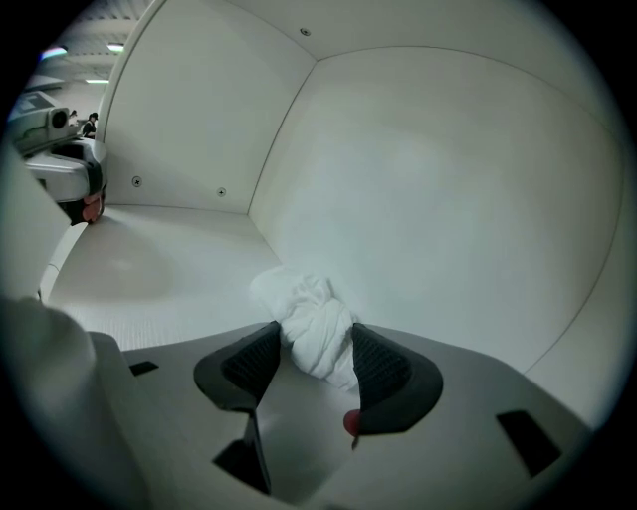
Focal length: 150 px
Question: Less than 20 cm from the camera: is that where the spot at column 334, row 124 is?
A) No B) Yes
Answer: B)

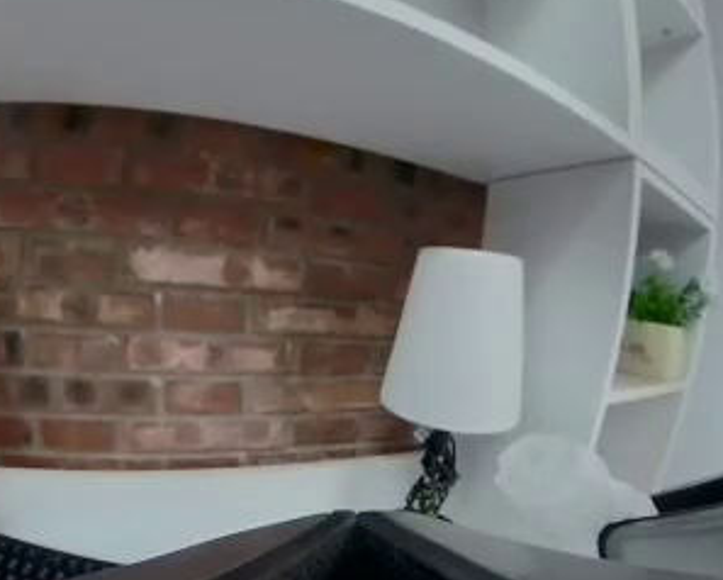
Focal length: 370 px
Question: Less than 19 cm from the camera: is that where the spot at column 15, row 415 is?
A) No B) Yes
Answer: A)

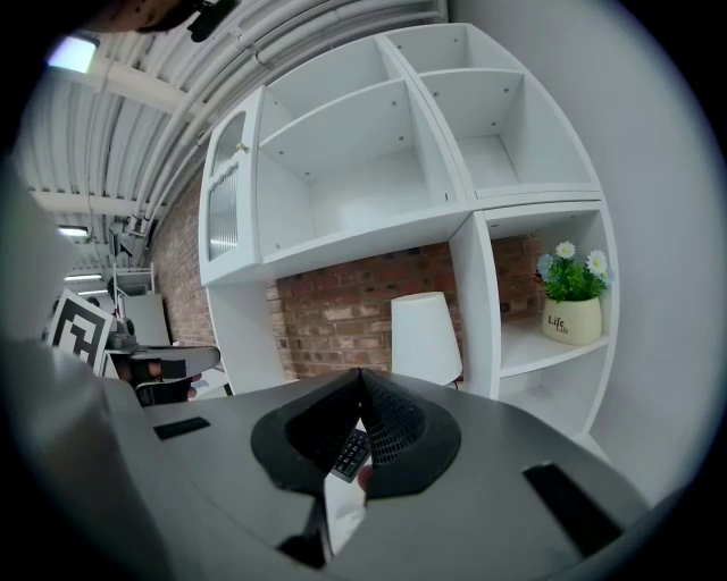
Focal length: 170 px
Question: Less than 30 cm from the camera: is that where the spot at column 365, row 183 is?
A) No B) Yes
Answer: A)

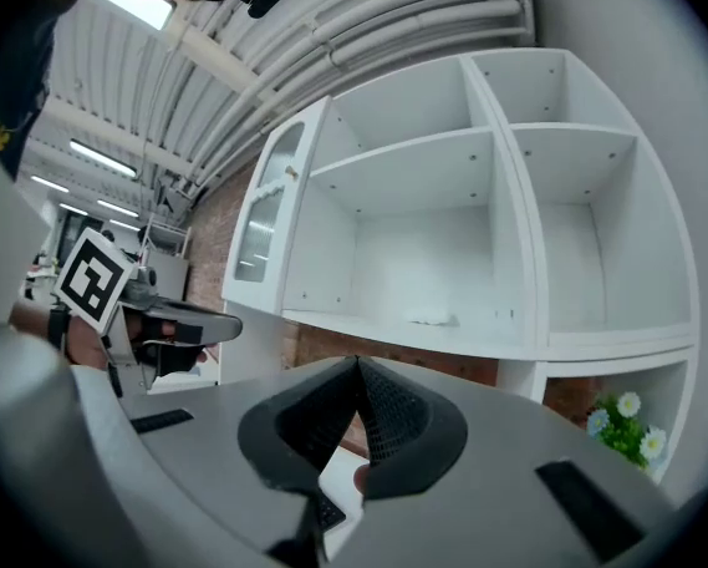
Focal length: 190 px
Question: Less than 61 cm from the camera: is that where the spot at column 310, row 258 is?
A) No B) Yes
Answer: B)

